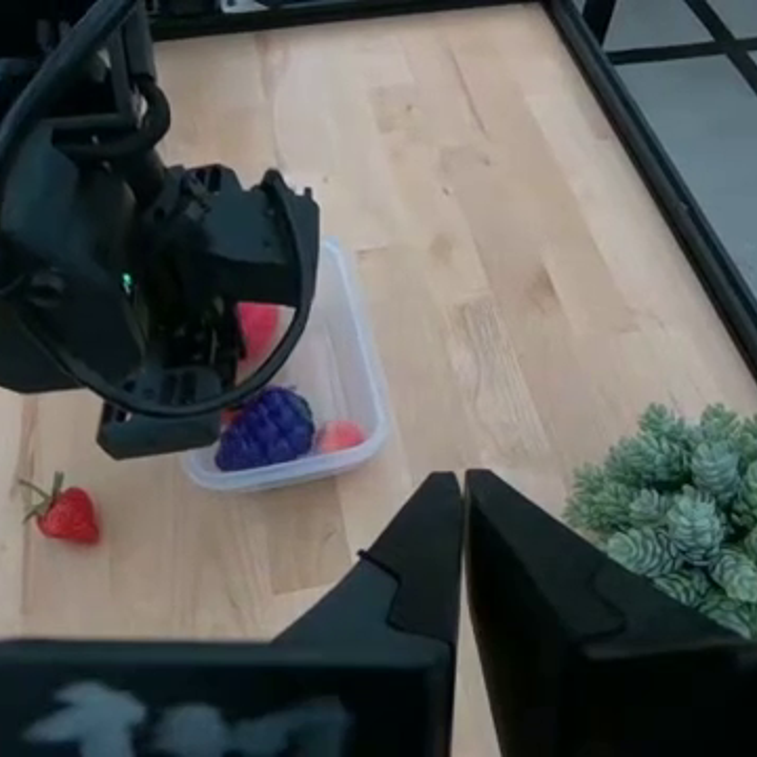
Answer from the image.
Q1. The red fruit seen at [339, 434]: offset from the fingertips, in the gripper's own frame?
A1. Shift 42 millimeters to the left, 119 millimeters down and 281 millimeters forward.

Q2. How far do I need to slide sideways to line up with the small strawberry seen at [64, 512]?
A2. About 199 millimeters to the left.

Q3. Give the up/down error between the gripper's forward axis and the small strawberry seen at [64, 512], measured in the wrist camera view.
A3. Approximately 151 millimeters down.

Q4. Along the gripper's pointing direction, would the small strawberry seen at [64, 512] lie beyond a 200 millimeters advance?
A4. yes

